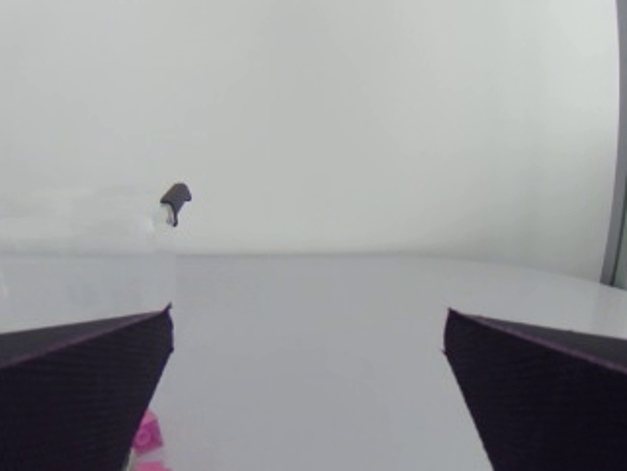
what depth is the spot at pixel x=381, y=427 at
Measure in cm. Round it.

Looks like 35 cm.

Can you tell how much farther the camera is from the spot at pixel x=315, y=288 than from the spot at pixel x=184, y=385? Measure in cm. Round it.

The spot at pixel x=315, y=288 sits 25 cm further back.

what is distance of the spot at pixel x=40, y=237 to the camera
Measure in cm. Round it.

It's 31 cm away.

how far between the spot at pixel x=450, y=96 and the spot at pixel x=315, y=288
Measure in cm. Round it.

About 42 cm, straight-line.

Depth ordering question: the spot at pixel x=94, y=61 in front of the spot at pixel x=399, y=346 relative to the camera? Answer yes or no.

no

